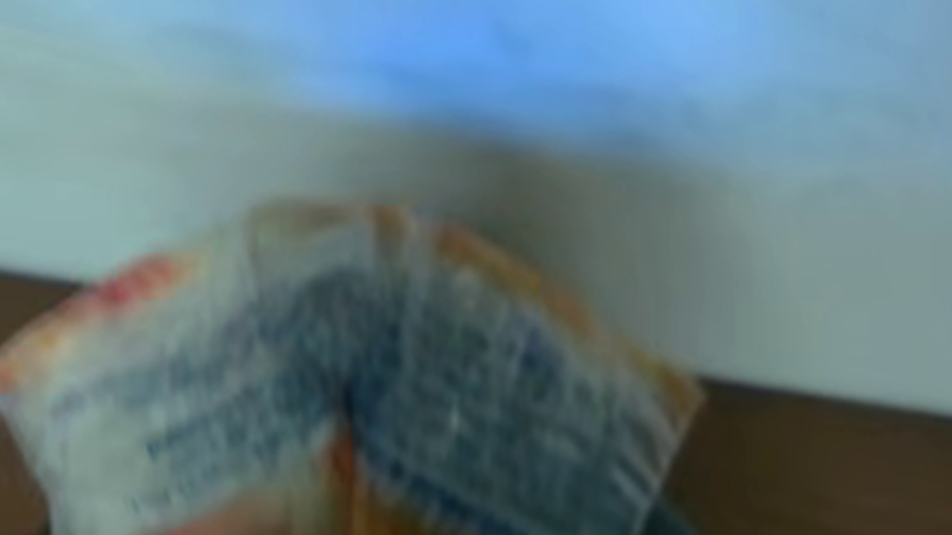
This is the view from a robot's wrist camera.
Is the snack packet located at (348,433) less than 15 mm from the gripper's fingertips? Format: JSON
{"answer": false}
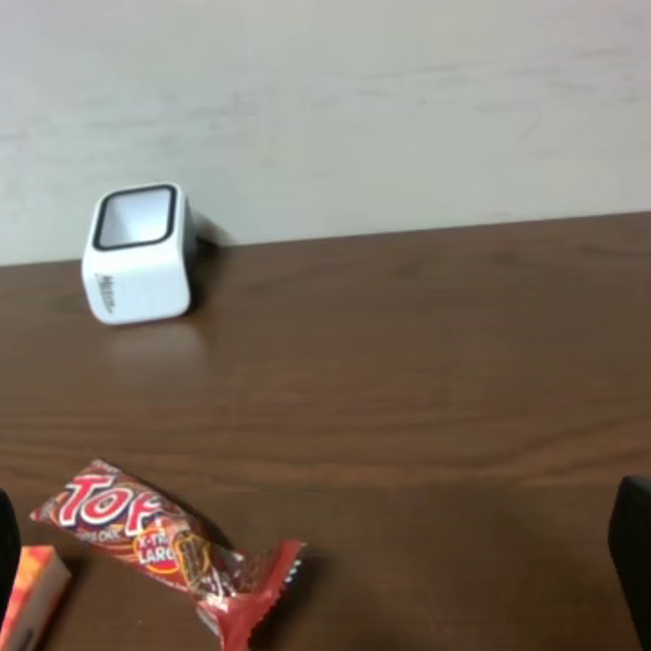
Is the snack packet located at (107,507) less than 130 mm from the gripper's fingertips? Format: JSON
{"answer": false}
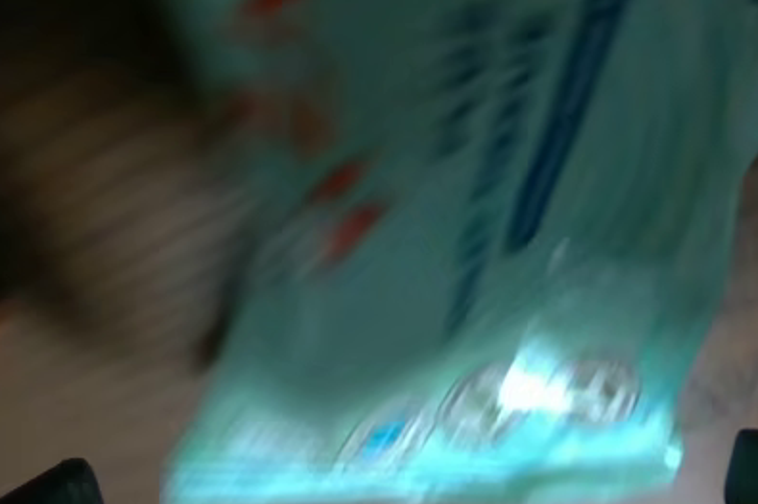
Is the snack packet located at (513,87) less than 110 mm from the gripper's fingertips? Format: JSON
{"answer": true}
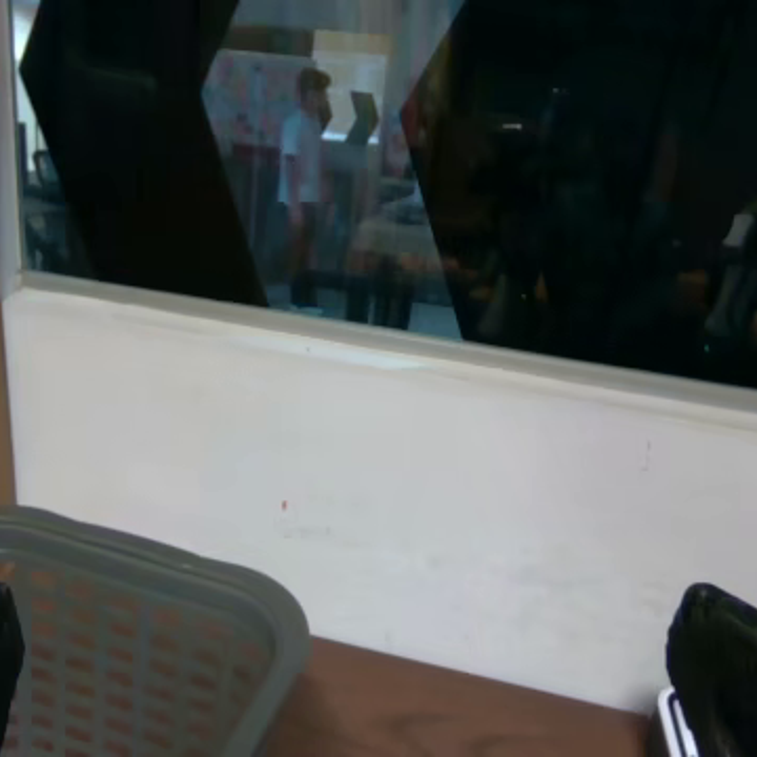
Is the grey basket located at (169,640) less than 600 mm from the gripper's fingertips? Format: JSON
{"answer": true}
